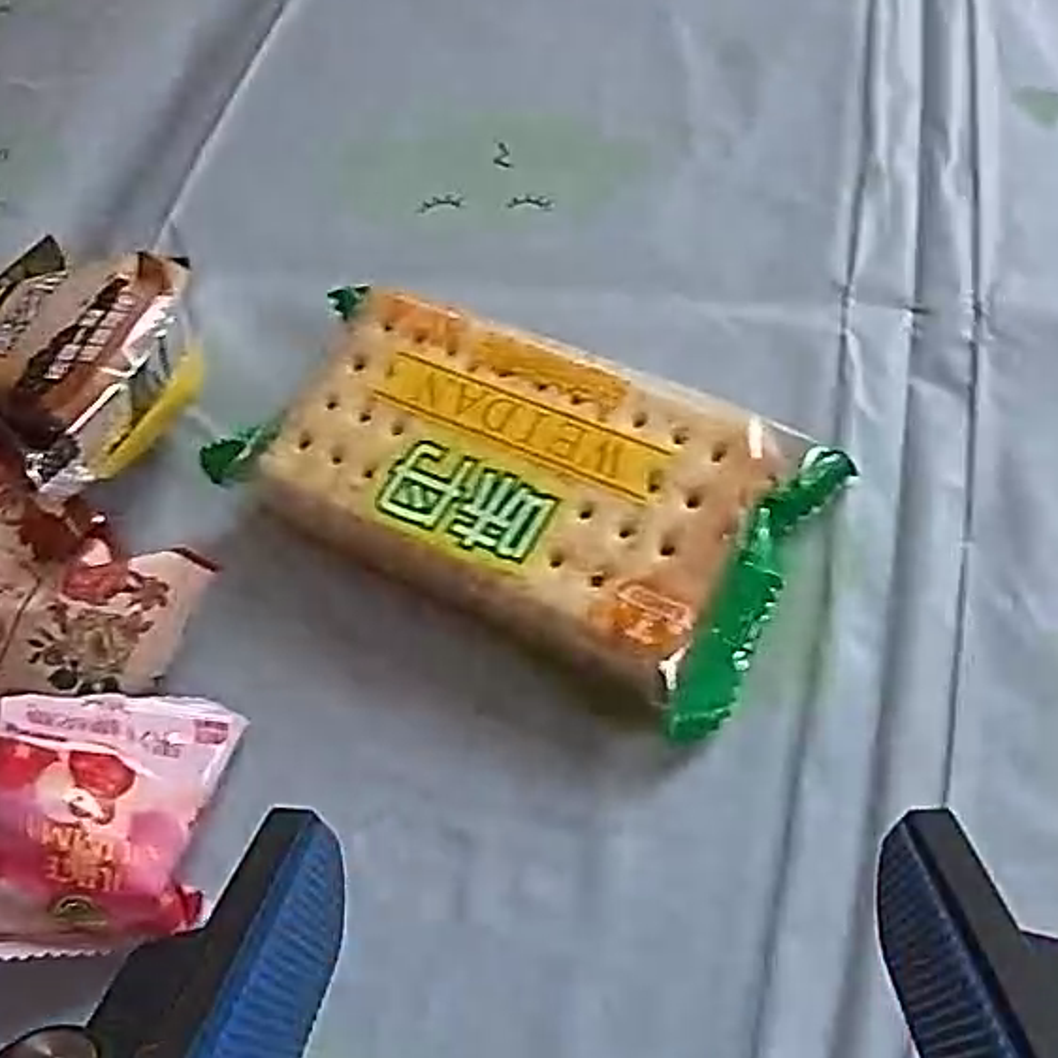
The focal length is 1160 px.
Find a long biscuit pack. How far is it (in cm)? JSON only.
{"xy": [607, 509], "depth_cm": 19.0}
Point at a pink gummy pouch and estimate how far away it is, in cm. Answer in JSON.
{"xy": [104, 782], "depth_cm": 17.1}
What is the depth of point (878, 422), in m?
0.21
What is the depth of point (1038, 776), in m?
0.17
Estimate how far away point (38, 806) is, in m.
0.17
